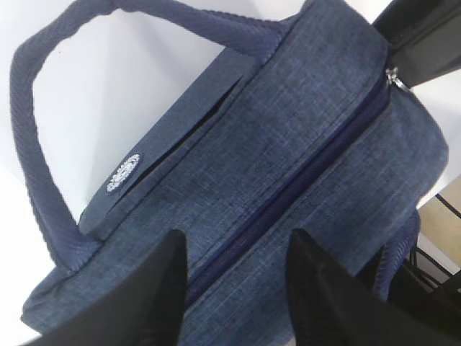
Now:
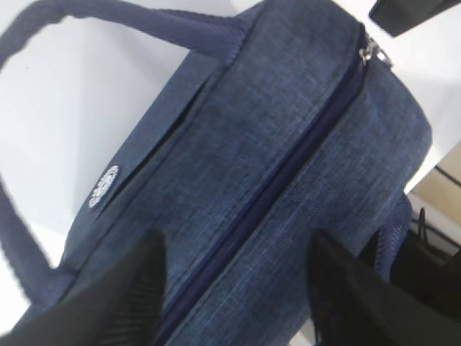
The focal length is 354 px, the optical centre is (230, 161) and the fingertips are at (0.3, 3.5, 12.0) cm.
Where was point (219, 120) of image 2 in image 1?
[250, 114]
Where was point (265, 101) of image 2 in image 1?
[295, 102]
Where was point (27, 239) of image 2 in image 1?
[61, 206]
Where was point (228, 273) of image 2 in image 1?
[241, 265]
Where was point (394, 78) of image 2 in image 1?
[416, 99]
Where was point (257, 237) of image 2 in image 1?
[273, 234]
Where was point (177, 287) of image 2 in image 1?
[191, 271]
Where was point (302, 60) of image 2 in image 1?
[334, 68]
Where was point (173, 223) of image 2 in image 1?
[196, 208]
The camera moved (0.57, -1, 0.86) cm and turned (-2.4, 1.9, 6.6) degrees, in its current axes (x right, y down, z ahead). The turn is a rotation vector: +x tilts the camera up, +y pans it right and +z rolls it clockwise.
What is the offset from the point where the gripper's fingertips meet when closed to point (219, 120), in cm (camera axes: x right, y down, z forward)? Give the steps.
In image 1: (250, 114)
Lens distortion: small
Corrected for the turn = (250, 114) rotated by (2.4, -1.9, -6.6) degrees = (232, 98)
Parallax in y = 98 − 120 = -22 px
Pixels from centre = 98 − 161 = -63 px
Depth = (focal length × move down − pixels from centre × move ahead) ÷ parallax = (354 × (-1) − (-63) × 0.86) ÷ (-22) = (-354 − (-54.18)) ÷ (-22) = -299.82 ÷ (-22) = 13.6 cm
Right of the camera = (x − centre x) × depth ÷ focal length = (219 − 230) × 13.6 ÷ 354 = -0.4 cm
Down from the camera = (y − centre y) × depth ÷ focal length = (120 − 161) × 13.6 ÷ 354 = -1.6 cm
Offset = (right, down, depth) − fingertips = (-0.4, -1.6, 13.6) − (0.3, 3.5, 12.0) = (-0.7, -5.1, 1.6) cm
Would closing now pinch that exact spot? no
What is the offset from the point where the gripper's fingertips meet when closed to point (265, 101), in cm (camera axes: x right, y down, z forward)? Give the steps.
In image 1: (295, 102)
Lens distortion: small
Corrected for the turn = (295, 102) rotated by (2.4, -1.9, -6.6) degrees = (275, 81)
Parallax in y = 81 − 101 = -20 px
Pixels from centre = 81 − 161 = -80 px
Depth = (focal length × move down − pixels from centre × move ahead) ÷ parallax = (354 × (-1) − (-80) × 0.86) ÷ (-20) = (-354 − (-68.8)) ÷ (-20) = -285.2 ÷ (-20) = 14.3 cm
Right of the camera = (x − centre x) × depth ÷ focal length = (265 − 230) × 14.3 ÷ 354 = 1.4 cm
Down from the camera = (y − centre y) × depth ÷ focal length = (101 − 161) × 14.3 ÷ 354 = -2.4 cm
Offset = (right, down, depth) − fingertips = (1.4, -2.4, 14.3) − (0.3, 3.5, 12.0) = (1.1, -5.9, 2.3) cm
Would closing now pinch that exact spot? no
